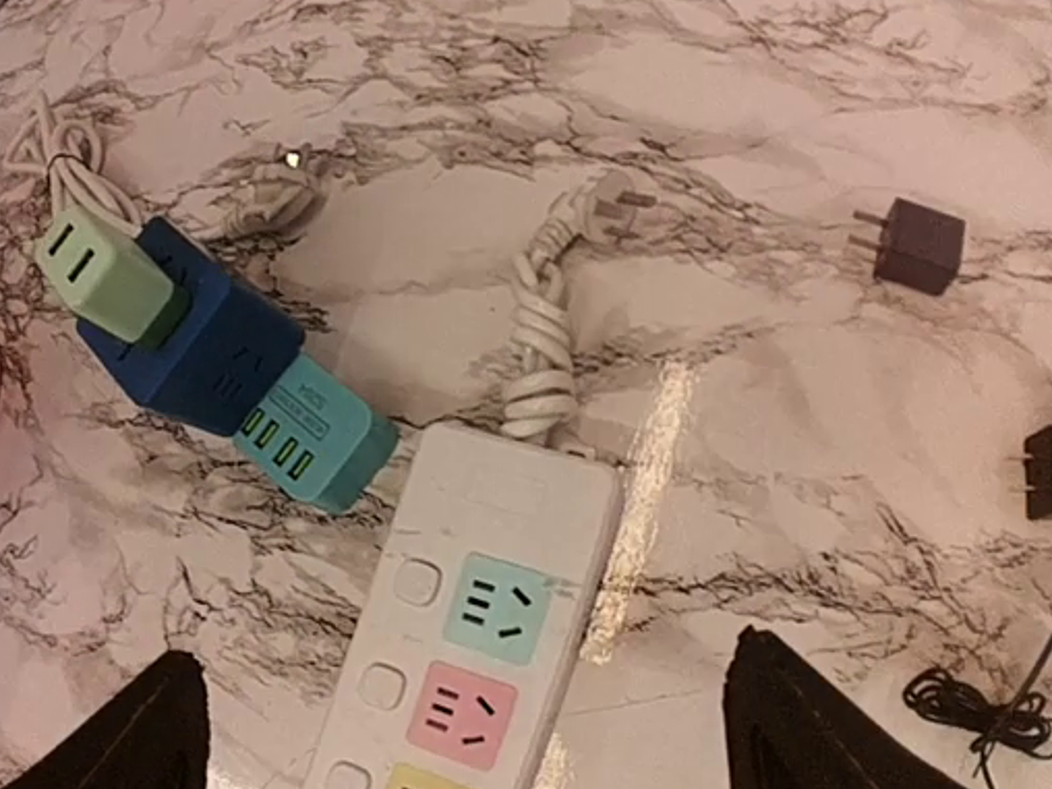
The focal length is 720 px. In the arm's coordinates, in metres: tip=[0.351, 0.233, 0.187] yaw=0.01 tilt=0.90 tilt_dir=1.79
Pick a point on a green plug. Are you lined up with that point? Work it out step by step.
Green plug: pixel (100, 272)
Where the gripper would land if it went straight down: (569, 651)
Error right in the image: about -0.127 m
Error up in the image: about 0.111 m
Image right, in the arm's axes = (cos(yaw), sin(yaw)) = (cos(0.01), sin(0.01)) = (1.000, 0.010)
Image up, in the arm's axes = (-sin(yaw), cos(yaw)) = (-0.010, 1.000)
Move = error right * image right + error up * image up = -0.127 * (1.000, 0.010) + 0.111 * (-0.010, 1.000) = (-0.128, 0.110) m
Target = tip + move = (0.351, 0.233) + (-0.128, 0.110) = (0.223, 0.343) m
Distance to move = sqrt((-0.128)^2 + 0.110^2) = 0.169 m
Lined up (within 0.02 m)? 0.169 >= 0.02, so no
